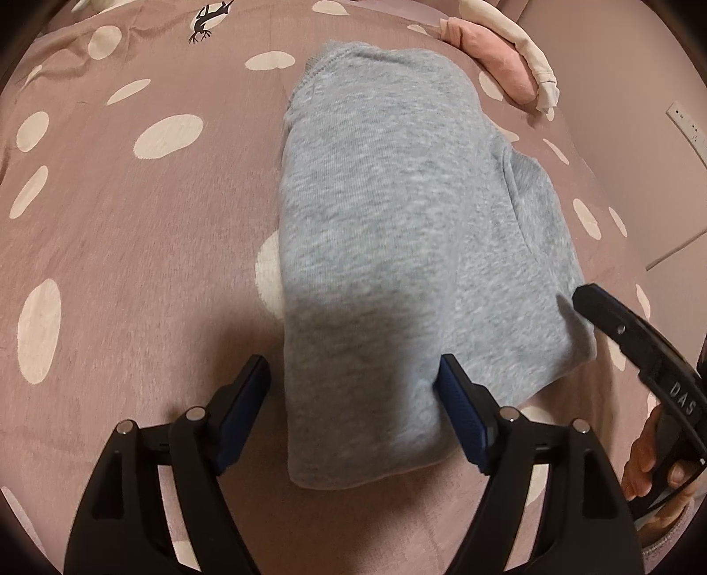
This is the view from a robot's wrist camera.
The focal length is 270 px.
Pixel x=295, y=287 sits 101 mm from the camera.
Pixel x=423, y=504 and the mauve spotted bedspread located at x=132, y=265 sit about 202 mm from each other.
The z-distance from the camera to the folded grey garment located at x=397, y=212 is 104 mm.
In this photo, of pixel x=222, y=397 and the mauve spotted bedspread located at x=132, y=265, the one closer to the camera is pixel x=222, y=397.
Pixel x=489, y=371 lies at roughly 122 mm from the camera.
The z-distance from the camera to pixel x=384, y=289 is 98 mm.
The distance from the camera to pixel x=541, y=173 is 171 mm.
